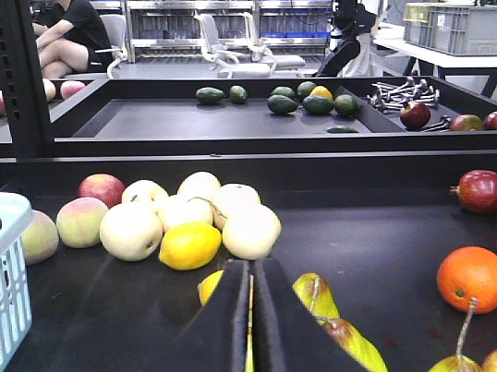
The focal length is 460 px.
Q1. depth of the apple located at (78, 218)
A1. 67.4 cm

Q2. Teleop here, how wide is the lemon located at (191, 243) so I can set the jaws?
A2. 7.3 cm

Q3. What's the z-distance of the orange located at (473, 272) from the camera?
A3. 52.4 cm

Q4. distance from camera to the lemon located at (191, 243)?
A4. 61.7 cm

